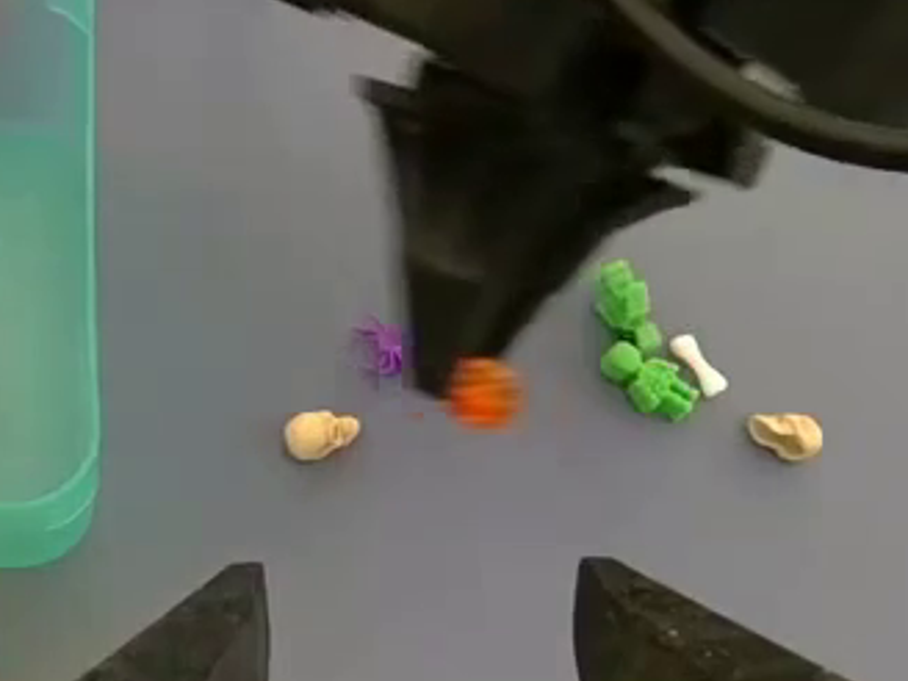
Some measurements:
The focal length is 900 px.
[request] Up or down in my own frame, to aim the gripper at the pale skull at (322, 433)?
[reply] Down
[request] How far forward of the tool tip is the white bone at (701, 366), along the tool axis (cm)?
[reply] 22.0 centimeters
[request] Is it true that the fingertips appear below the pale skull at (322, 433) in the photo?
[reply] Yes
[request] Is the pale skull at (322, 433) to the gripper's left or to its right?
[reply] Left
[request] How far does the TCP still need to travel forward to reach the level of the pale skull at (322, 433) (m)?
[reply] 0.173 meters
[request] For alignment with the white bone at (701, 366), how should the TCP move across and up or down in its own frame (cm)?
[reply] Right 12.3 centimeters; down 2.3 centimeters
